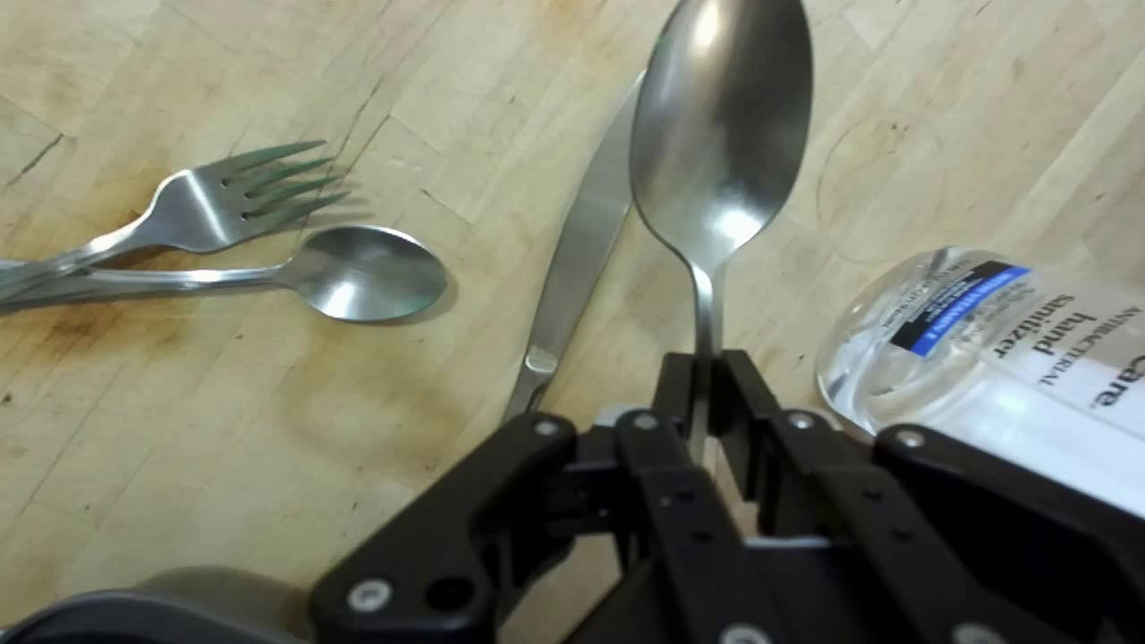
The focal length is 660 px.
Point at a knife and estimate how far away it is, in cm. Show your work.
Pixel: (597, 211)
Opposite edges: (557, 243), (605, 262)
Span in pixels = sqrt((605 - 557)^2 + (262 - 243)^2) = 52 px
Actual span: about 2.1 cm
Distance = focal length * actual span / span in pixels = 660 * 2.1 / 52 = 26.7 cm
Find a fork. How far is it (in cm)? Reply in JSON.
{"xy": [220, 202], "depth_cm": 21.8}
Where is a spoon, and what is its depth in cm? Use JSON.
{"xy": [725, 92], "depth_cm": 15.7}
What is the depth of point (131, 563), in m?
0.252
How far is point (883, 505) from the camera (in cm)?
9.5
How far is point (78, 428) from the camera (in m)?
0.232
